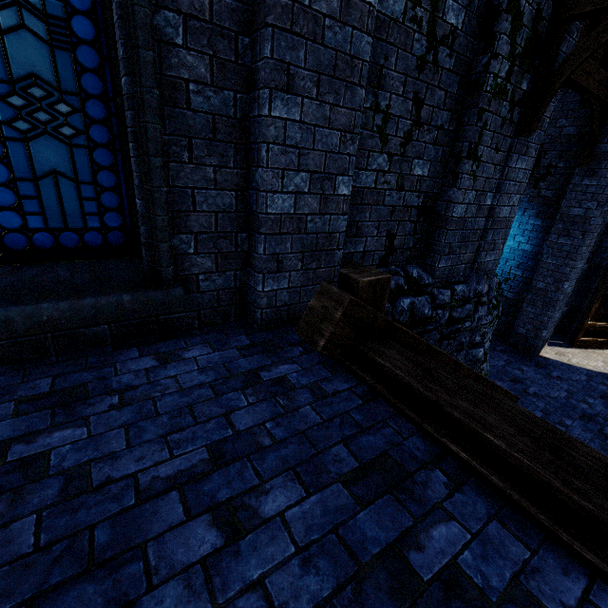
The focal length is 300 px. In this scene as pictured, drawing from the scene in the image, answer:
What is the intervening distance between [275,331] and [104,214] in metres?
1.87

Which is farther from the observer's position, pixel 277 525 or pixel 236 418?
pixel 236 418

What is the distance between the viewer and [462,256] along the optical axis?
478 cm

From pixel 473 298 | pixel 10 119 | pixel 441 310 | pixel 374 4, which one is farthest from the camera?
pixel 473 298

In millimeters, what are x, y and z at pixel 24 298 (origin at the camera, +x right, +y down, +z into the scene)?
(-1904, -36, 2068)

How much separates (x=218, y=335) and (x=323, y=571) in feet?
6.82

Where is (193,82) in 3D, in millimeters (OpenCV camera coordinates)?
(-831, -1665, 2281)

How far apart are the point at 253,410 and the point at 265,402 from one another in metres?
0.12

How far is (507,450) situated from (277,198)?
2.43 m

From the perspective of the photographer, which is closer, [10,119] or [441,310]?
[10,119]

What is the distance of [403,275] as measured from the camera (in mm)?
4359

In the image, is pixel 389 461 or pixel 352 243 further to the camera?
pixel 352 243

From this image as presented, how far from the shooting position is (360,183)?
3.51m

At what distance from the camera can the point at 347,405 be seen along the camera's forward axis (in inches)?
87.4

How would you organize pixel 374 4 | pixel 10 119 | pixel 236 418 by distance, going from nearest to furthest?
pixel 236 418 < pixel 10 119 < pixel 374 4

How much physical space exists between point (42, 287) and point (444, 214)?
4.59m

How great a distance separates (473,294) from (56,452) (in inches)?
216

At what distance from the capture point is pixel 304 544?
4.47 ft

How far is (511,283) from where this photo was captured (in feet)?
31.9

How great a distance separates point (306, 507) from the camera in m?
1.51

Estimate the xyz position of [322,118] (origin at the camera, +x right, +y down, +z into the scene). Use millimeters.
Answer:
(161, -1618, 2648)

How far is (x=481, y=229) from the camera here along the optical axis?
15.7 feet

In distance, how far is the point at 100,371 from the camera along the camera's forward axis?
2316mm
